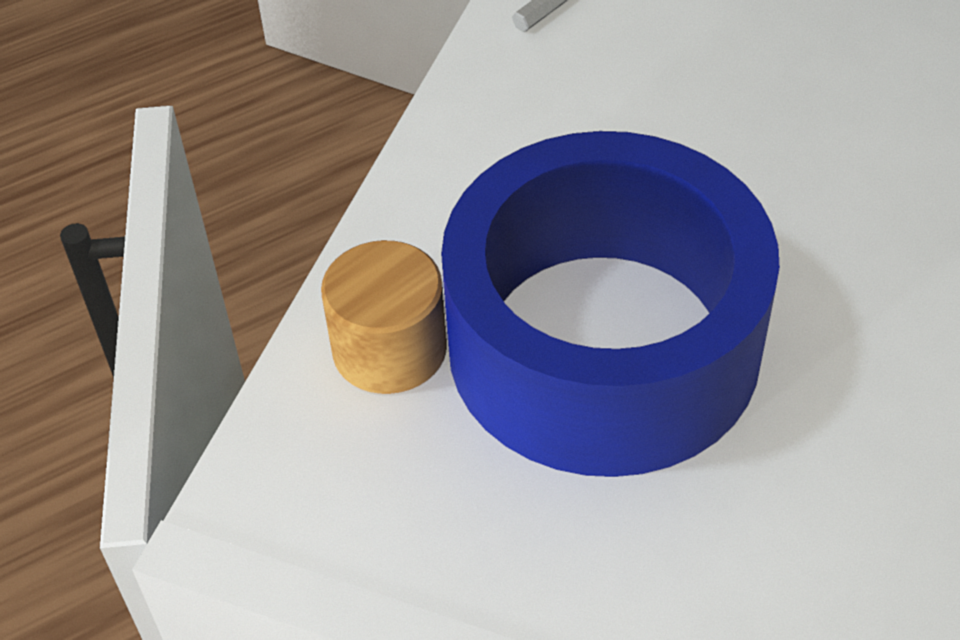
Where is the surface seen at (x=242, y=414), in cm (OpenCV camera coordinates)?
(-7.6, 3.0, 47.5)

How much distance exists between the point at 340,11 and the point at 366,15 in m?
0.02

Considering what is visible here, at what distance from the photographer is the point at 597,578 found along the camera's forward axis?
17.10 inches

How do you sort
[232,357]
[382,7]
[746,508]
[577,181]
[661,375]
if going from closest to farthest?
[661,375] → [746,508] → [577,181] → [232,357] → [382,7]

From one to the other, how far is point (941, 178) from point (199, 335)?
0.29 metres

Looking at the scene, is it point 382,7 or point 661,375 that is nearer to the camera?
point 661,375

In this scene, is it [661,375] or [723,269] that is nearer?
[661,375]

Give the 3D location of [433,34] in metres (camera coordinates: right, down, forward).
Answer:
(-0.025, -0.156, 0.805)

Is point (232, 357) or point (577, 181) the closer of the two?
point (577, 181)

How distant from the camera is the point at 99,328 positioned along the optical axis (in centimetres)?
61.4

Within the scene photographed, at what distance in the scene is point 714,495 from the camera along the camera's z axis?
1.479ft

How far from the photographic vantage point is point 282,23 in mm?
859

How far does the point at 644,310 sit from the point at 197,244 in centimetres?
20.0

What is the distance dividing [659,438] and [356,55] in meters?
0.46

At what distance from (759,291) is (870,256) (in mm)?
88

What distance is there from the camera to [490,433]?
467 mm

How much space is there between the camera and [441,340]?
1.558ft

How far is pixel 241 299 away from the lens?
30.01 inches

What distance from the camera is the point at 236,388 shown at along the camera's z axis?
2.216 feet

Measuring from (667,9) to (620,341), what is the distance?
0.556ft

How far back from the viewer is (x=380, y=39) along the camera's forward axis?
829 millimetres

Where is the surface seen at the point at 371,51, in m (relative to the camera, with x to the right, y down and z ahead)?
(-0.062, -0.153, 0.840)

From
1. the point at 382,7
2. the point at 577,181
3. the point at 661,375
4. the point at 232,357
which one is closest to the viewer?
the point at 661,375
